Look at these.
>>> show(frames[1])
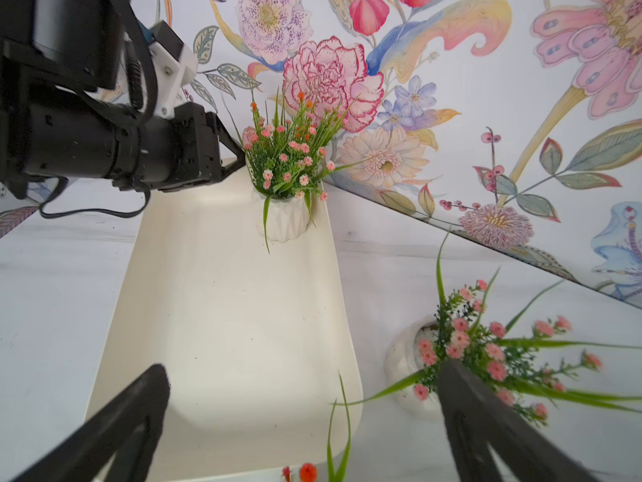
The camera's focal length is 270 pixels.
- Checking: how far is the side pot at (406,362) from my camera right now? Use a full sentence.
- From the viewpoint of this photo, the side pot at (406,362) is 11.2 inches away.
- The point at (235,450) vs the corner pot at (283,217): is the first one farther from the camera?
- No
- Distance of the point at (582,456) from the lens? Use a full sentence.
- The depth of the point at (582,456) is 12.2 inches.
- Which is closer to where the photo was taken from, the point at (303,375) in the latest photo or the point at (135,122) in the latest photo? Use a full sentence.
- Of the point at (303,375) in the latest photo and the point at (135,122) in the latest photo, the one in front from the camera's view is the point at (135,122) in the latest photo.
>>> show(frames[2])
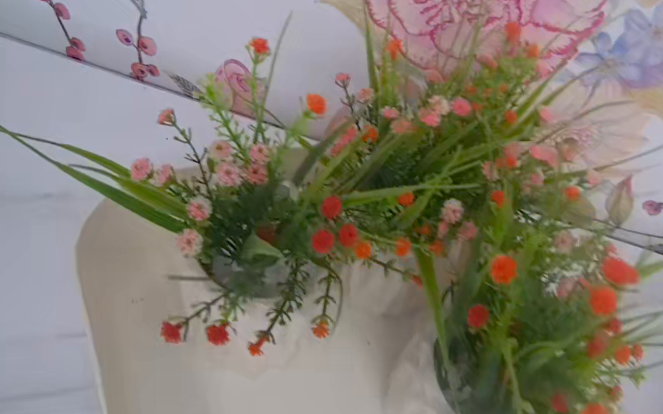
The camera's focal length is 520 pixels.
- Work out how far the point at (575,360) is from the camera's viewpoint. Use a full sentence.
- Along the camera's viewing axis, the point at (575,360) is 7.8 inches out.
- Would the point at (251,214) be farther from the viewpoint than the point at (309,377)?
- No
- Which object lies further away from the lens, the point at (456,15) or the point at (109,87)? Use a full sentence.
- In terms of distance to the camera, between the point at (456,15) and the point at (109,87) the larger belongs to the point at (109,87).
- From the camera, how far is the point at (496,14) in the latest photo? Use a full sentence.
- The estimated depth of the point at (496,14) in the latest photo from the camera is 13.6 inches.
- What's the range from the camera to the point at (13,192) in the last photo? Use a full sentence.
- The point at (13,192) in the last photo lies at roughly 15.3 inches from the camera.
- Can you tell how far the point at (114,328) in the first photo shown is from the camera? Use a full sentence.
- In camera coordinates, the point at (114,328) in the first photo shown has a depth of 10.9 inches.
